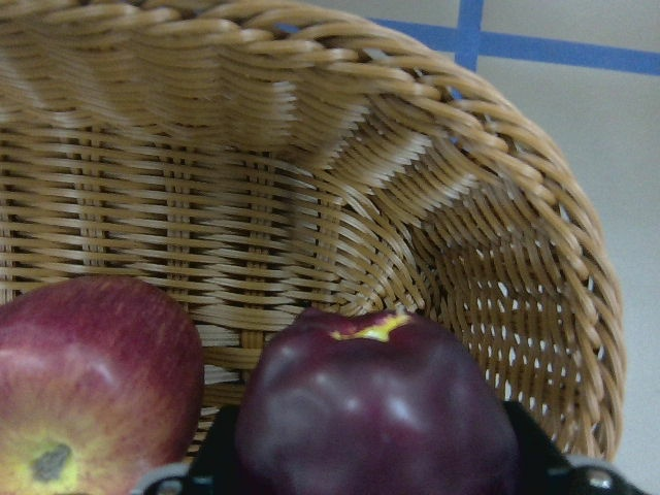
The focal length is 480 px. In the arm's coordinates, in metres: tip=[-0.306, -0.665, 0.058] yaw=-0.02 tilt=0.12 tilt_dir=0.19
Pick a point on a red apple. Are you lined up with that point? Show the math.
Red apple: pixel (101, 366)
Where the gripper would land: (351, 383)
Error right in the image: about -0.074 m
Error up in the image: about 0.032 m
Image right, in the arm's axes = (cos(yaw), sin(yaw)) = (cos(-0.02), sin(-0.02)) = (1.000, -0.020)
Image up, in the arm's axes = (-sin(yaw), cos(yaw)) = (0.020, 1.000)
Move = error right * image right + error up * image up = -0.074 * (1.000, -0.020) + 0.032 * (0.020, 1.000) = (-0.073, 0.033) m
New position = tip + move = (-0.306, -0.665) + (-0.073, 0.033) = (-0.379, -0.632) m
Length of the move = sqrt((-0.073)^2 + 0.033^2) = 0.080 m
Lined up (within 0.02 m)? 0.080 >= 0.02, so no
